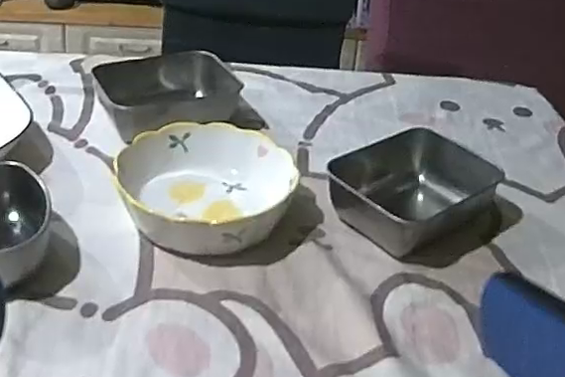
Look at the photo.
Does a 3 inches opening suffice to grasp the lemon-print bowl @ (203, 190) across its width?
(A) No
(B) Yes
(A)
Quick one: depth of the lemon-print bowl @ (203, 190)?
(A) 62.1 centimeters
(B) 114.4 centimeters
(A)
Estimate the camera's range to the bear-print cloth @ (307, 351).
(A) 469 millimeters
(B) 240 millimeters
(A)
